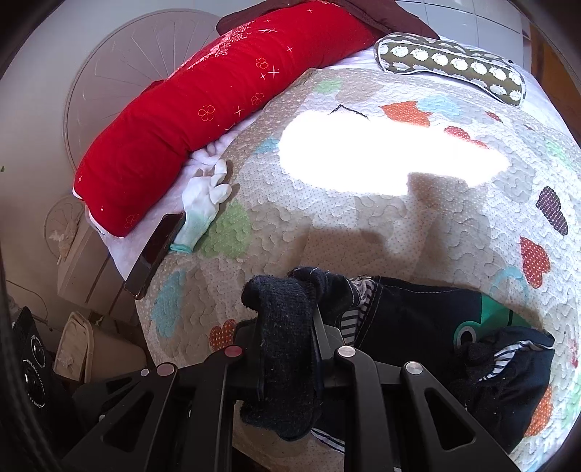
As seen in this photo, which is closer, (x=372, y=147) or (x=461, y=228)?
(x=461, y=228)

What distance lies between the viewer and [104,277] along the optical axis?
735 mm

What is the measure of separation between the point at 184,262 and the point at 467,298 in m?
0.34

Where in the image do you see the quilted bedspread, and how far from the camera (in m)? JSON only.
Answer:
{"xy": [363, 224], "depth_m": 0.231}

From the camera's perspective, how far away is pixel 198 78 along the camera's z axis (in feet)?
1.09

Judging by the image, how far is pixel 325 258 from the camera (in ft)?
0.77

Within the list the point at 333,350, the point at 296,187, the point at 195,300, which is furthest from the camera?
the point at 296,187

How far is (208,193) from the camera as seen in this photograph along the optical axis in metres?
0.31

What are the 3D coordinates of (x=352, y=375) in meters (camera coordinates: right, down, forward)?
(0.023, 0.043, 0.065)

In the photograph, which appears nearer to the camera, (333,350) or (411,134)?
(333,350)

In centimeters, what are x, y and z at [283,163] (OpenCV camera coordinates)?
(-0.5, -13.1, 31.8)

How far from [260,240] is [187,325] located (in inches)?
5.60

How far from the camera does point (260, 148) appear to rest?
0.36 m

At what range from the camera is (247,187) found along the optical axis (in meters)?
0.32

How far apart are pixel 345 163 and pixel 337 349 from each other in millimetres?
267

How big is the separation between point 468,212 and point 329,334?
0.23m

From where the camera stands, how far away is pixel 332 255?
9.11 inches

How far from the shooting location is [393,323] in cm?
15.6
